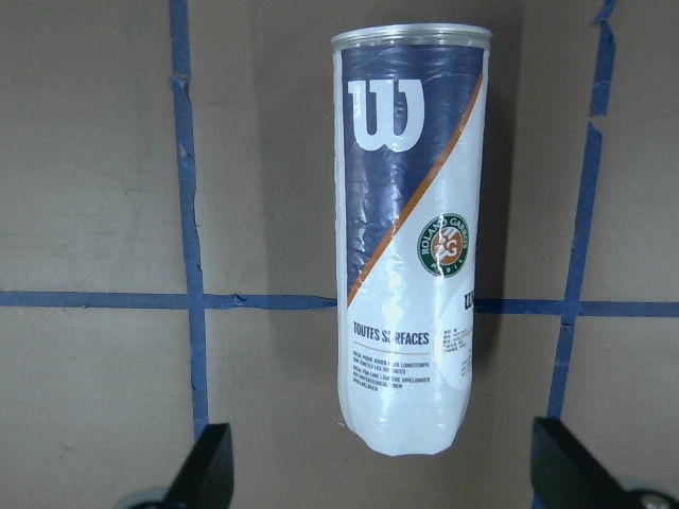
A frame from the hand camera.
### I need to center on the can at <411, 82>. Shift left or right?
Right

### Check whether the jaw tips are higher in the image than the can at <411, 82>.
No

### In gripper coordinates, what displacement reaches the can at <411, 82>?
Right 1.8 cm, then up 12.8 cm, then forward 6.3 cm

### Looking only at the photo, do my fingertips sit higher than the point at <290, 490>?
Yes

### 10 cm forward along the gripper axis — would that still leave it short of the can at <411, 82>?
No

